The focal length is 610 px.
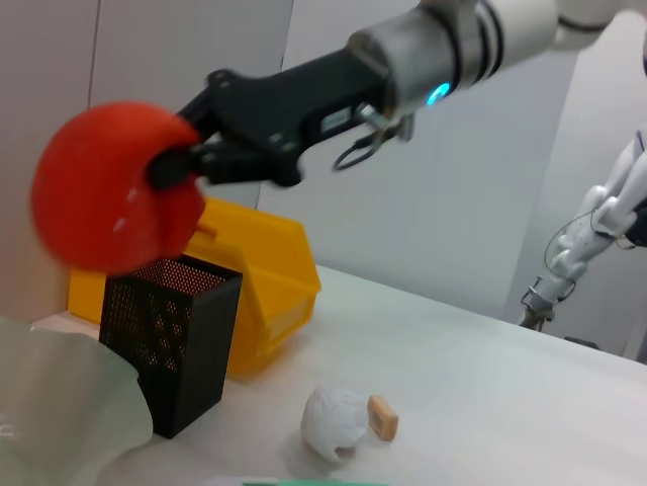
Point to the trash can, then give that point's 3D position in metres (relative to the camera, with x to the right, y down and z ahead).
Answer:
(264, 274), at (-0.055, 0.031, 0.645)

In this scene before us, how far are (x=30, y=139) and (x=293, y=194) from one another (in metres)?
0.494

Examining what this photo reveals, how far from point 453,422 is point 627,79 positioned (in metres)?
2.295

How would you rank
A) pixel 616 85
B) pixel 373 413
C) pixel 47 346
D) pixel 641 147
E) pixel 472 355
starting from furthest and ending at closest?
pixel 616 85 → pixel 641 147 → pixel 472 355 → pixel 373 413 → pixel 47 346

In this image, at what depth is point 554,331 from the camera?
2.668 meters

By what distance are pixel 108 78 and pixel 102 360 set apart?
0.931ft

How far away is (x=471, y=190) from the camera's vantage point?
0.882 meters

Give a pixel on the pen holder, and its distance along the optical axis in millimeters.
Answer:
(173, 335), 420 millimeters

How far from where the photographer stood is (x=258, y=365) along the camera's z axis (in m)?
0.578

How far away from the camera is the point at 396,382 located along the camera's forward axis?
0.601 meters

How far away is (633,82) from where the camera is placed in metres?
2.403

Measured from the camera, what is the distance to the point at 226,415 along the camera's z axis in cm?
48.3

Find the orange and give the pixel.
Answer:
(102, 186)

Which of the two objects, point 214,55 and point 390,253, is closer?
point 214,55

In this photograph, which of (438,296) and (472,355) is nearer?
(472,355)

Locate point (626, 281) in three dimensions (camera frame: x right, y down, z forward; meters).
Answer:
(1.261, 0.149, 2.539)

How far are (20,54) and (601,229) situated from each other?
1756 mm

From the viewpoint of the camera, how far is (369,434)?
0.498 metres

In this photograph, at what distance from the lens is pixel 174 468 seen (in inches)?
16.12

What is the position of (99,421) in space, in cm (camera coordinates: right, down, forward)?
(-13.4, 10.9, 38.4)
